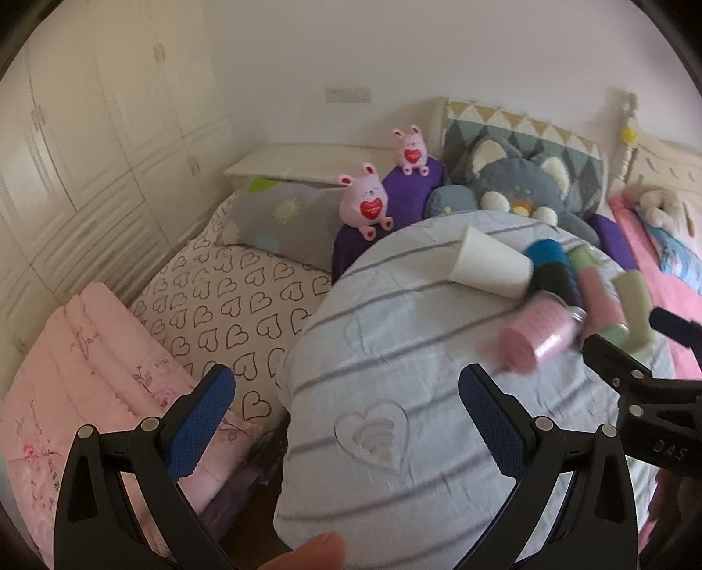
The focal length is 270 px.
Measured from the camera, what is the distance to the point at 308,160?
4.081 feet

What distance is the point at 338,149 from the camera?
1310 mm

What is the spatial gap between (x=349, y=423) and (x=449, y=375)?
0.104 m

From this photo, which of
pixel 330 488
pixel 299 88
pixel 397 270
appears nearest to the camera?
pixel 330 488

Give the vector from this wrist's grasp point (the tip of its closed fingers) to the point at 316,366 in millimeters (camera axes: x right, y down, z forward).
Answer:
(-29, 42, 129)

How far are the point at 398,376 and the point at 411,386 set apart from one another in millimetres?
15

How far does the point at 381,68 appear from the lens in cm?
91.2

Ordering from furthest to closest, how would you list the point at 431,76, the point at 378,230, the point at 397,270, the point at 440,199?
the point at 431,76, the point at 440,199, the point at 378,230, the point at 397,270

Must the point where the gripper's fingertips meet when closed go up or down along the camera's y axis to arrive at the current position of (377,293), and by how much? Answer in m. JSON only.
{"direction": "up", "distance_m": 0.030}

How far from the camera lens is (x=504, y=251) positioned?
26.0cm

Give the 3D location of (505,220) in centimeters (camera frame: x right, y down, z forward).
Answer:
(26.8, -11.5, 38.8)

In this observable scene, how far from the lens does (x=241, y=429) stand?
500mm

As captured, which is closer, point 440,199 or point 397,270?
point 397,270

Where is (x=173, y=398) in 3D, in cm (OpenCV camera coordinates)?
(-39.5, 25.3, 49.1)

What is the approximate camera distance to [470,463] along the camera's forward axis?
17.6 cm

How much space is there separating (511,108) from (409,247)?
3.246 feet

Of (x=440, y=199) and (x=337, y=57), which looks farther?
(x=337, y=57)

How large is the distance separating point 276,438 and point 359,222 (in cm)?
59.7

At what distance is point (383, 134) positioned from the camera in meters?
1.174

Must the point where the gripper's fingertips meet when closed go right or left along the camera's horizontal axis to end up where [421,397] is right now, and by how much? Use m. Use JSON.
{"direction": "right", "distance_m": 0.069}

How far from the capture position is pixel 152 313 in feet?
3.005

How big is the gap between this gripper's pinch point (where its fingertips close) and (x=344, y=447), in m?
0.122

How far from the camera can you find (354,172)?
1091mm

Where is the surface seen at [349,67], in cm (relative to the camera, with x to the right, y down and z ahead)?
(2.1, -104.5, 96.5)

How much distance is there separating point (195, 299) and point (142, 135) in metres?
1.058

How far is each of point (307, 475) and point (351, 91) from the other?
1.421m

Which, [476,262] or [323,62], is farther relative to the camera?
[323,62]
